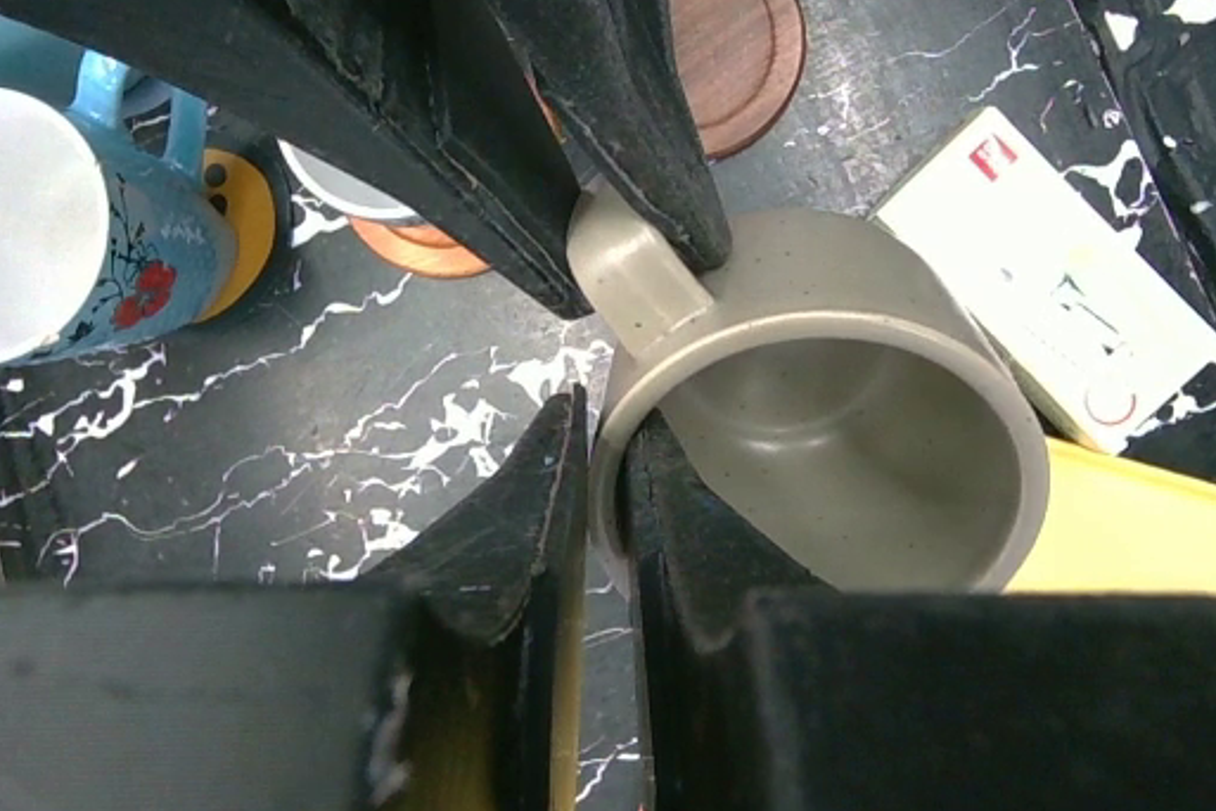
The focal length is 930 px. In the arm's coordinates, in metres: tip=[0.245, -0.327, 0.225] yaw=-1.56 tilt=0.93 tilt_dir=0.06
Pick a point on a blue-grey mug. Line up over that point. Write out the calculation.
Blue-grey mug: at (39, 240)
Where the gripper would land: (657, 390)
Gap right in the image ≈ -0.196 m
Gap up in the image ≈ 0.049 m
Image right, in the arm's axes = (cos(yaw), sin(yaw)) = (cos(-1.56), sin(-1.56)) = (0.011, -1.000)
Image up, in the arm's axes = (-sin(yaw), cos(yaw)) = (1.000, 0.011)
Move = gap right × image right + gap up × image up = -0.196 × (0.011, -1.000) + 0.049 × (1.000, 0.011) = (0.047, 0.197) m
Goal = tip + move = (0.245, -0.327) + (0.047, 0.197) = (0.292, -0.130) m
Distance to move = √(0.047² + 0.197²) = 0.203 m
Lined up already (within 0.02 m)? 0.203 ≥ 0.02, so no
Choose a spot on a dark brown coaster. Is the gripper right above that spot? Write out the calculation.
Dark brown coaster: at (736, 10)
Where the gripper would land: (657, 390)
Gap right in the image ≈ 0.030 m
Gap up in the image ≈ 0.144 m
Image right, in the arm's axes = (cos(yaw), sin(yaw)) = (cos(-1.56), sin(-1.56)) = (0.011, -1.000)
Image up, in the arm's axes = (-sin(yaw), cos(yaw)) = (1.000, 0.011)
Move = gap right × image right + gap up × image up = 0.030 × (0.011, -1.000) + 0.144 × (1.000, 0.011) = (0.144, -0.028) m
Goal = tip + move = (0.245, -0.327) + (0.144, -0.028) = (0.389, -0.355) m
Distance to move = √(0.144² + (-0.028)²) = 0.147 m
Lined up (within 0.02 m)? 0.147 ≥ 0.02, so no
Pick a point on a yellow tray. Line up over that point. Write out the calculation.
Yellow tray: at (1136, 529)
Where the gripper would land: (657, 390)
Gap right in the image ≈ 0.173 m
Gap up in the image ≈ -0.049 m
Image right, in the arm's axes = (cos(yaw), sin(yaw)) = (cos(-1.56), sin(-1.56)) = (0.011, -1.000)
Image up, in the arm's axes = (-sin(yaw), cos(yaw)) = (1.000, 0.011)
Move = gap right × image right + gap up × image up = 0.173 × (0.011, -1.000) + (-0.049) × (1.000, 0.011) = (-0.047, -0.174) m
Goal = tip + move = (0.245, -0.327) + (-0.047, -0.174) = (0.198, -0.501) m
Distance to move = √((-0.047)² + (-0.174)²) = 0.180 m
Lined up already (within 0.02 m)? 0.180 ≥ 0.02, so no
